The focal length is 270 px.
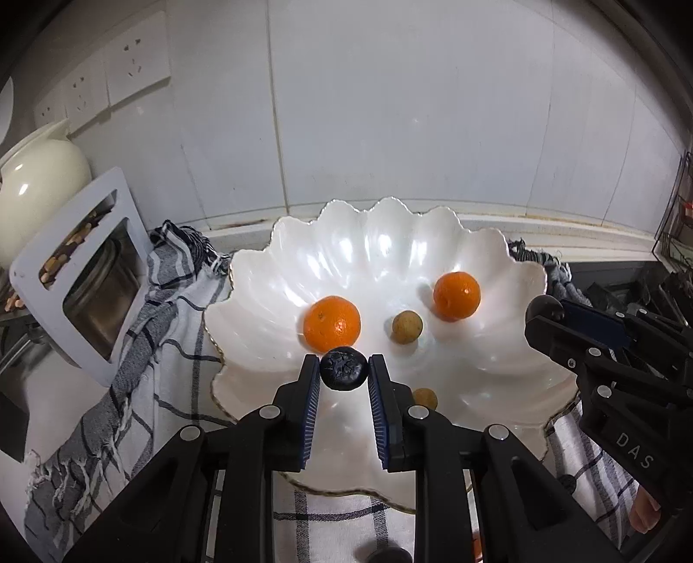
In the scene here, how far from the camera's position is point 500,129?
232 millimetres

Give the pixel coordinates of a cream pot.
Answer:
(39, 191)

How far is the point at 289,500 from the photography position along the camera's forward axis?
0.458ft

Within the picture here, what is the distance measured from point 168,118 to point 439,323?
0.352 m

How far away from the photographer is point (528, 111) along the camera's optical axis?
20.8 cm

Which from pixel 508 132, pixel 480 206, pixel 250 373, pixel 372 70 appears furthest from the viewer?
pixel 480 206

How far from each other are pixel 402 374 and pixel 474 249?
0.154m

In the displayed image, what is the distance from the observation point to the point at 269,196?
0.927 feet

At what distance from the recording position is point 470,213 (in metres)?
0.318

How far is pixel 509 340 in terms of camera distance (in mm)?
205

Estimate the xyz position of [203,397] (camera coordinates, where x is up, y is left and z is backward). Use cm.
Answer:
(-8.8, 12.0, -19.5)

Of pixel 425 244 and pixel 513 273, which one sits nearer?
pixel 513 273

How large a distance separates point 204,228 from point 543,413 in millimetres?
386

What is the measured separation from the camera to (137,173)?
0.225m

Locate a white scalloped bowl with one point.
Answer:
[368, 260]

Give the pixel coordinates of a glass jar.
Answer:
(95,277)

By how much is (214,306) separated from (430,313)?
0.189 metres

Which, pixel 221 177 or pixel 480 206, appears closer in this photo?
pixel 221 177

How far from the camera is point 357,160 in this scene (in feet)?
0.860

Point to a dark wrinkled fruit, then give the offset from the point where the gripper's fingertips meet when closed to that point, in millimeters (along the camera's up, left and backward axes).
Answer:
(344, 373), offset (0, -1, 15)

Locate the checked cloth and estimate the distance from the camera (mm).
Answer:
(130,390), 178 mm

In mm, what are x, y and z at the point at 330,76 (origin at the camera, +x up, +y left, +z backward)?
(209, 13, -192)
